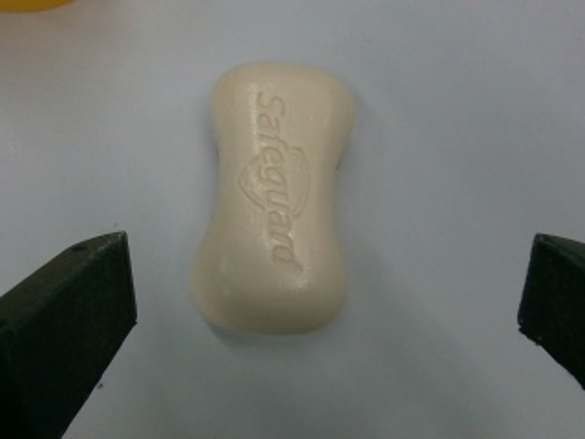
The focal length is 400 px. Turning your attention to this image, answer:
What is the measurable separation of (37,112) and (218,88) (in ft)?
0.244

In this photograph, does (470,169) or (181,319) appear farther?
(470,169)

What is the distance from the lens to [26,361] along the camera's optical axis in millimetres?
60

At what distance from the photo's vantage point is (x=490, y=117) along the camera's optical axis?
170mm

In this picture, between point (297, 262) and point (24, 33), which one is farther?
point (24, 33)

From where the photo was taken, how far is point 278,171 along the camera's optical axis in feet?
0.413

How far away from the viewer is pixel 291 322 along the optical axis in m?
0.126

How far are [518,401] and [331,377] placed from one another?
0.237 feet

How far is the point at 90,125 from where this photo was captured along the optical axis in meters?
0.153

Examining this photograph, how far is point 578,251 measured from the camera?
0.254ft

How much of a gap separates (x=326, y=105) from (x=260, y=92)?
0.022m

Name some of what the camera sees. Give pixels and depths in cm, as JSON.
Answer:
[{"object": "cream waisted soap bar", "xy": [275, 196], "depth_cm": 12.5}]

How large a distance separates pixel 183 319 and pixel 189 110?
8.1cm

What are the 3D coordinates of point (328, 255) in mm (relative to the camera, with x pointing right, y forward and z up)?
(11, 127, -11)

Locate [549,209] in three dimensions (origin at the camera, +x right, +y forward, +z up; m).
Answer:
(0.107, 0.165, 0.004)

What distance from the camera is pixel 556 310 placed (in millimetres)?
79

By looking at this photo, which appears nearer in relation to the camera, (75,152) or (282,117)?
(282,117)

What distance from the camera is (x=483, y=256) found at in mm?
159
